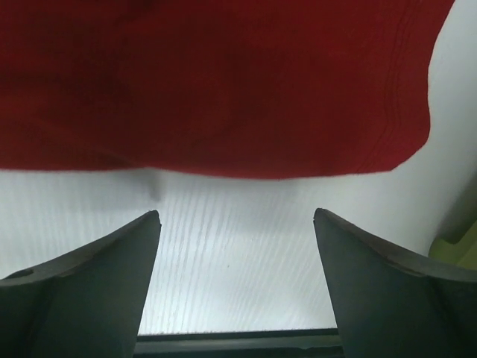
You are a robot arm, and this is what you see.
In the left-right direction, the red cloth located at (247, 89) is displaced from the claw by 0.2 inches to the right.
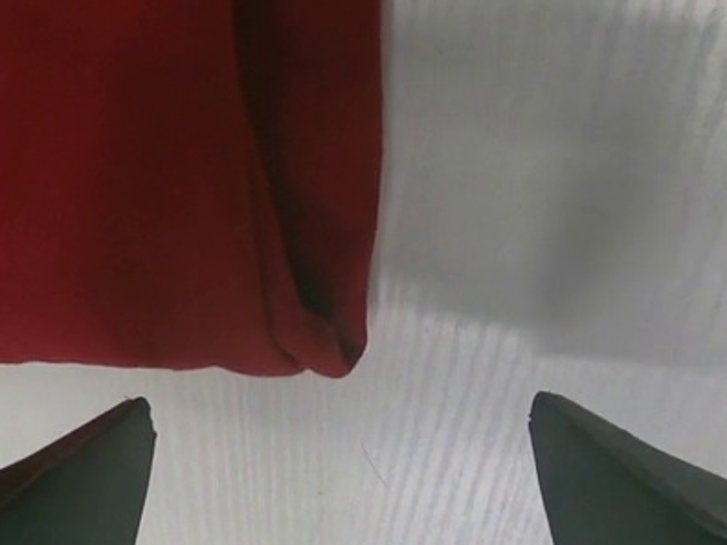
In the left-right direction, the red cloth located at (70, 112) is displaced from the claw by 2.1 inches to the left.
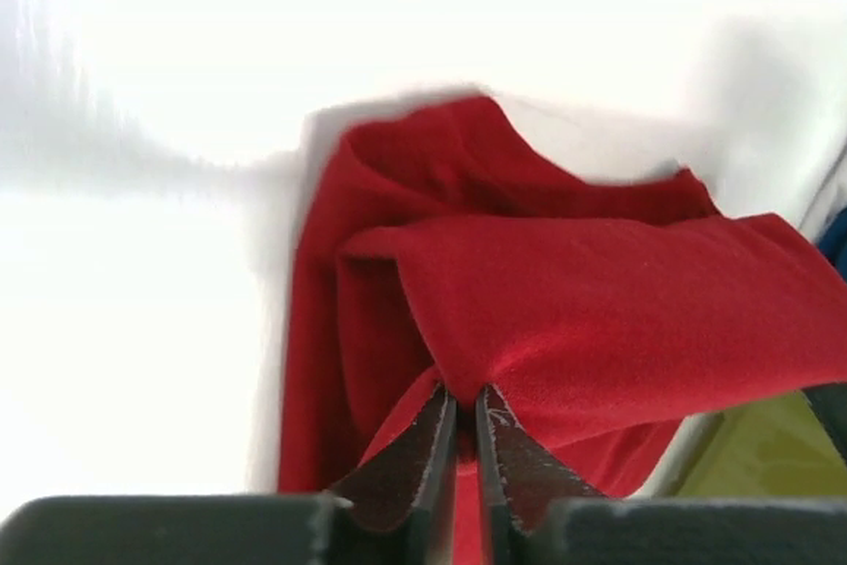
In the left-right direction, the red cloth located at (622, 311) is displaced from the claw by 2.2 inches to the right.
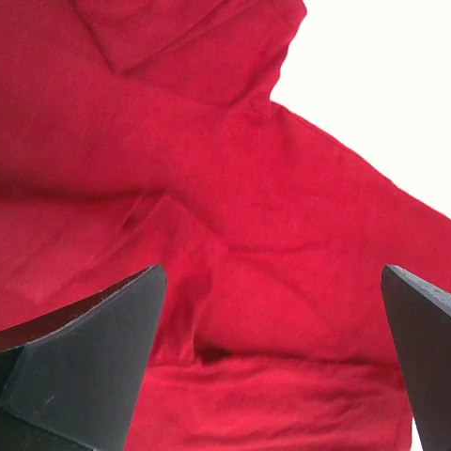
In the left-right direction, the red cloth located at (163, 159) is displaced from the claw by 3.0 inches to the left.
